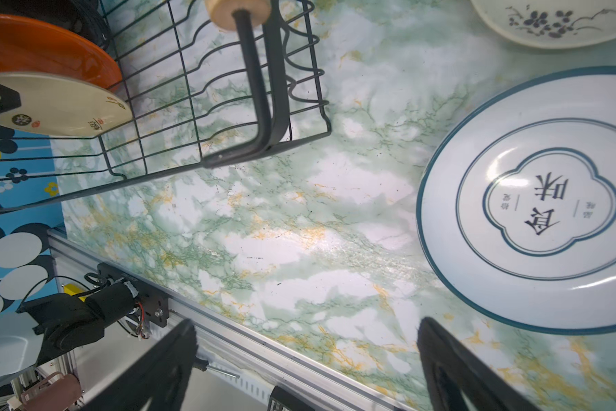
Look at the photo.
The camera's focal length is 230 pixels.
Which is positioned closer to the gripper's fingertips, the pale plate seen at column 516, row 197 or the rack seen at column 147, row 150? the pale plate
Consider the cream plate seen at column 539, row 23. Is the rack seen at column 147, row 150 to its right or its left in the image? left
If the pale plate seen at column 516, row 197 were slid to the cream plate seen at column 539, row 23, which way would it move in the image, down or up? up
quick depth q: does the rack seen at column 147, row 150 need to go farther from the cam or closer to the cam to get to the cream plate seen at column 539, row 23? closer
